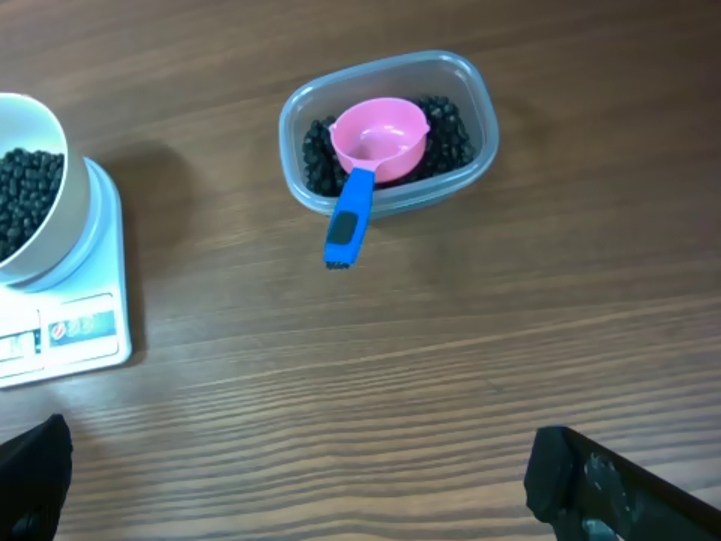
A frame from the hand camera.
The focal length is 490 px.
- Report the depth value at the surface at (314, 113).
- roughly 0.405 metres
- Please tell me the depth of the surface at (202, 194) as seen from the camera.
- roughly 0.452 metres
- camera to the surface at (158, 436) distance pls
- roughly 0.392 metres
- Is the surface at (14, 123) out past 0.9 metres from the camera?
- no
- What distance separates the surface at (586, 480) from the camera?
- roughly 0.086 metres
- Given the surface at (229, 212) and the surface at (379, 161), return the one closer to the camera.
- the surface at (379, 161)
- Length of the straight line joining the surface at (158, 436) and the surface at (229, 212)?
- roughly 0.206 metres
